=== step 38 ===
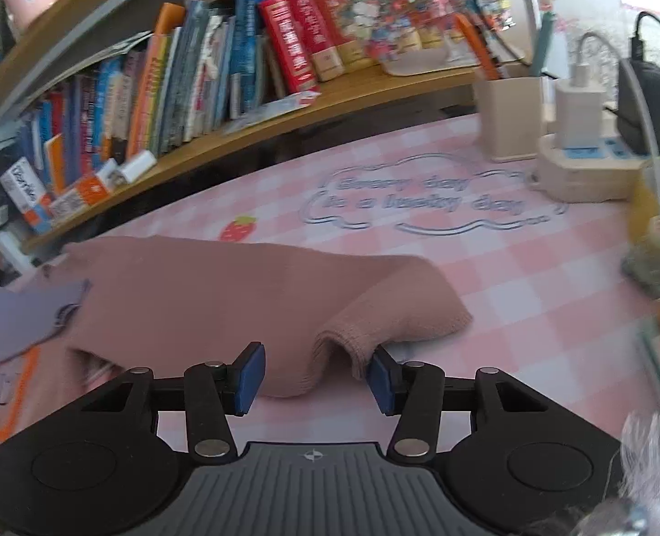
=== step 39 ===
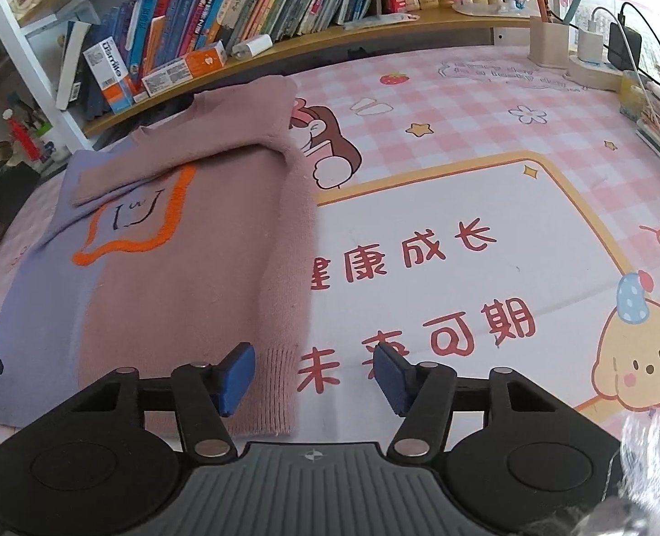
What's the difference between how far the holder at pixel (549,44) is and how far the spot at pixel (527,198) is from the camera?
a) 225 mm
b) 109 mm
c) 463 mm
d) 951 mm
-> b
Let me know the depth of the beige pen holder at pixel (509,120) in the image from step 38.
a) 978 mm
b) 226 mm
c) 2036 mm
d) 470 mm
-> b
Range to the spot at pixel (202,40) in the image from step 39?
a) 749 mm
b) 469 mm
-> b
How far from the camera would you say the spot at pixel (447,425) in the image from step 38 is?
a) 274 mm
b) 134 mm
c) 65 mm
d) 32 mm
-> b
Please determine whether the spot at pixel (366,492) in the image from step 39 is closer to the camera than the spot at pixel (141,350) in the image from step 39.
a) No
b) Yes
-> b
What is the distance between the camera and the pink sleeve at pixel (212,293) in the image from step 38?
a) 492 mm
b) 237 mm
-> b
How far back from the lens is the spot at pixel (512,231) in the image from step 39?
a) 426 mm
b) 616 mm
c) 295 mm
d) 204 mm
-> d
